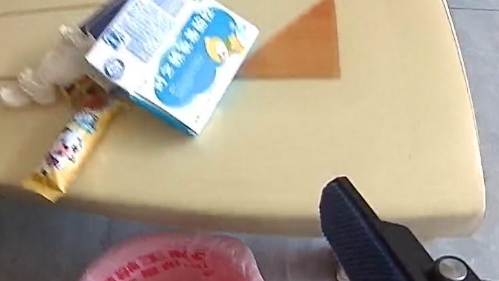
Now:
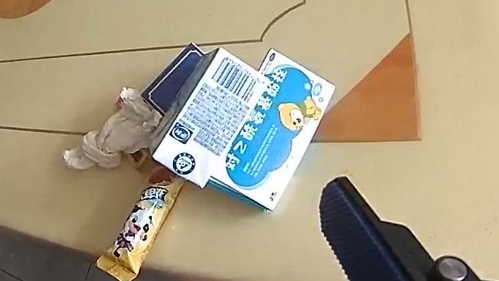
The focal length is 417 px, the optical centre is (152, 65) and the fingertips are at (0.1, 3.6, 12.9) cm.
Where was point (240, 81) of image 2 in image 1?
[171, 1]
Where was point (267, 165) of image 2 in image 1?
[192, 89]
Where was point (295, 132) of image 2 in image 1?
[219, 62]
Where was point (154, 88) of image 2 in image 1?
[92, 24]
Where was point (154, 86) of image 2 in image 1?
[92, 22]
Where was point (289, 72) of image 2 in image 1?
[216, 13]
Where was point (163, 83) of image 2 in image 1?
[100, 19]
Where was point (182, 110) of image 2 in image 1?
[116, 19]
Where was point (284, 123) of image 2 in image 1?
[210, 54]
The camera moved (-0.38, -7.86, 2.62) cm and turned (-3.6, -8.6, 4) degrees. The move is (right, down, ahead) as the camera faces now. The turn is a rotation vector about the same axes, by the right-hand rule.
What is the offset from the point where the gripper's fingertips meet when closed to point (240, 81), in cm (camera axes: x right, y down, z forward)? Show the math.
Same point in image 1: (171, 1)
Lens distortion: small
Corrected for the turn = (171, 1) rotated by (3.6, 8.6, -4) degrees = (230, -31)
Parallax in y = -31 - 81 = -112 px
Pixels from centre = -31 - 65 = -96 px
Depth = (focal length × move down - pixels from centre × move ahead) / parallax = (417 × (-7.86) - (-96) × 2.62) / (-112) = (-3277.62 - (-251.52)) / (-112) = -3026.1 / (-112) = 27.0 cm
Right of the camera = (x - centre x) × depth / focal length = (240 - 152) × 27.0 / 417 = 5.7 cm
Down from the camera = (y - centre y) × depth / focal length = (81 - 65) × 27.0 / 417 = 1.0 cm
Offset = (right, down, depth) - fingertips = (5.7, 1.0, 27.0) - (0.1, 3.6, 12.9) = (5.6, -2.6, 14.1) cm
If I closed now, would that point be between the fingertips? no
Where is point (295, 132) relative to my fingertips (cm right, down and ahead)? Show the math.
Same point in image 1: (219, 62)
Lens distortion: small
Corrected for the turn = (219, 62) rotated by (3.6, 8.6, -4) degrees = (284, 28)
Parallax in y = 28 - 132 = -104 px
Pixels from centre = 28 - 65 = -37 px
Depth = (focal length × move down - pixels from centre × move ahead) / parallax = (417 × (-7.86) - (-37) × 2.62) / (-104) = (-3277.62 - (-96.94)) / (-104) = -3180.68 / (-104) = 30.6 cm
Right of the camera ≈ 11.0 cm
Down from the camera ≈ 5.1 cm
Offset = (right, down, depth) - fingertips = (11.0, 5.1, 30.6) - (0.1, 3.6, 12.9) = (10.9, 1.5, 17.7) cm
If I closed now, would that point be between the fingertips? no
